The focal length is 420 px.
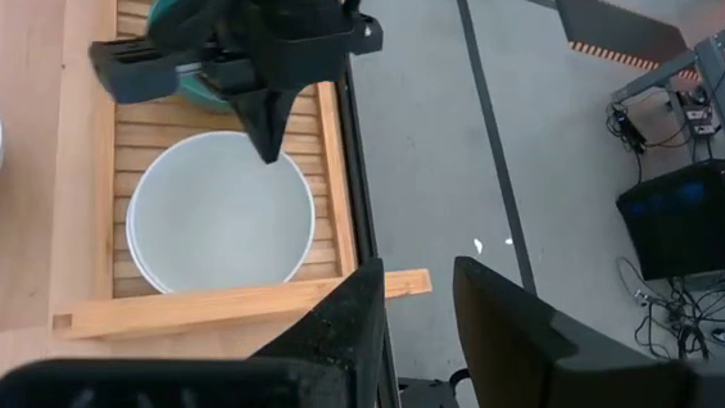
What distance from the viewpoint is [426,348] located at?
1423 millimetres

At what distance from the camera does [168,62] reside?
234 mm

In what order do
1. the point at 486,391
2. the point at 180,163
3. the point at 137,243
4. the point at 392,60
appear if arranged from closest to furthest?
the point at 486,391, the point at 137,243, the point at 180,163, the point at 392,60

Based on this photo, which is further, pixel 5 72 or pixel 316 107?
pixel 316 107

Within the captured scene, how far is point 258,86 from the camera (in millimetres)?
270

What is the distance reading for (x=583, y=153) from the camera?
2144 millimetres

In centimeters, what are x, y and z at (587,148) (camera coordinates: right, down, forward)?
(120.7, -30.0, 217.0)

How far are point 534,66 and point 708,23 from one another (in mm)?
2435

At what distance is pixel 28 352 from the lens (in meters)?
0.350

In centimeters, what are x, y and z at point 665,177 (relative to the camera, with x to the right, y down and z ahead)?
(147.1, -12.8, 194.0)

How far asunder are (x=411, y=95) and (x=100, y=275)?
1543 millimetres

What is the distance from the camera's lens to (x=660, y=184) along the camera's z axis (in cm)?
195.7

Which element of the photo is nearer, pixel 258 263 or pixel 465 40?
pixel 258 263

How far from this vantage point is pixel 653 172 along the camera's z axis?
2.332 m

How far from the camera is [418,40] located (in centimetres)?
188.1

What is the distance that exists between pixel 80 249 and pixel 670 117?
3197 millimetres

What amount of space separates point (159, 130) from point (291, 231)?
0.614ft

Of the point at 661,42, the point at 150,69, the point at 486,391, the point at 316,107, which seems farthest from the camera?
the point at 661,42

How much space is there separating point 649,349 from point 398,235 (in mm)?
1406

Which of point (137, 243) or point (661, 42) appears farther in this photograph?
point (661, 42)

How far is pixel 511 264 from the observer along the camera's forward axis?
1700mm

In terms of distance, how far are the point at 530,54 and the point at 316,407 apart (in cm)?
249.3

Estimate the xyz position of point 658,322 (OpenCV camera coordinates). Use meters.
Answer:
(1.465, 0.586, 1.976)
